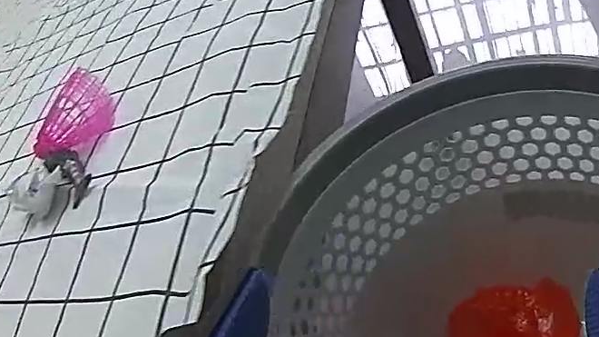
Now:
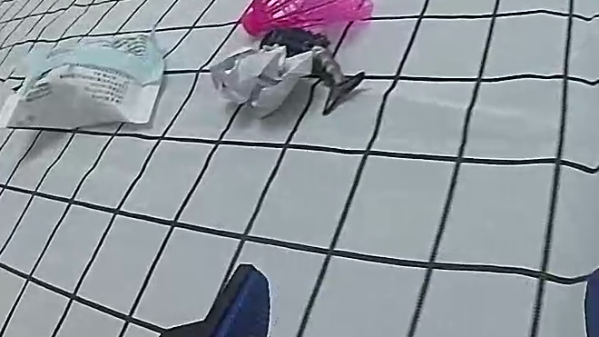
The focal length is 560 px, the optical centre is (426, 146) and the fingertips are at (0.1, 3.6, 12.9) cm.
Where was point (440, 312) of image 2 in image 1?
[113, 328]
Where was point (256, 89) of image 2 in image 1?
[29, 200]
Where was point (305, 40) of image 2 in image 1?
[65, 157]
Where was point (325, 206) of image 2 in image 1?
[66, 272]
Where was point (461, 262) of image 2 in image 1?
[128, 292]
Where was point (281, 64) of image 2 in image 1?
[41, 178]
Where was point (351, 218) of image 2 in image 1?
[78, 276]
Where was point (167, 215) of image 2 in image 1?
out of view
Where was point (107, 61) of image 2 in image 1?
out of view
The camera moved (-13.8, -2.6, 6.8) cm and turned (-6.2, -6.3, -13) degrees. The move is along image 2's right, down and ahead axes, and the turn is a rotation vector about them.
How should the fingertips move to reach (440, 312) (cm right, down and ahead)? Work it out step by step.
Same point in image 1: (113, 328)
Lens distortion: too large to triangulate
Depth ≈ 17.6 cm
Right of the camera ≈ 0.5 cm
Down from the camera ≈ 5.4 cm
From the fingertips = (right, down, depth) - fingertips = (0.5, 5.4, 17.6) - (0.1, 3.6, 12.9) = (0.4, 1.8, 4.7) cm
Is that point where the fingertips would close? no
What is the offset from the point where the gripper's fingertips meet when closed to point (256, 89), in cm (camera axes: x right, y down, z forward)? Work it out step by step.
Same point in image 1: (29, 200)
Lens distortion: too large to triangulate
Depth ≈ 24.2 cm
Right of the camera ≈ -7.6 cm
Down from the camera ≈ -2.5 cm
From the fingertips = (right, down, depth) - fingertips = (-7.6, -2.5, 24.2) - (0.1, 3.6, 12.9) = (-7.7, -6.1, 11.3) cm
Is that point where the fingertips would close? no
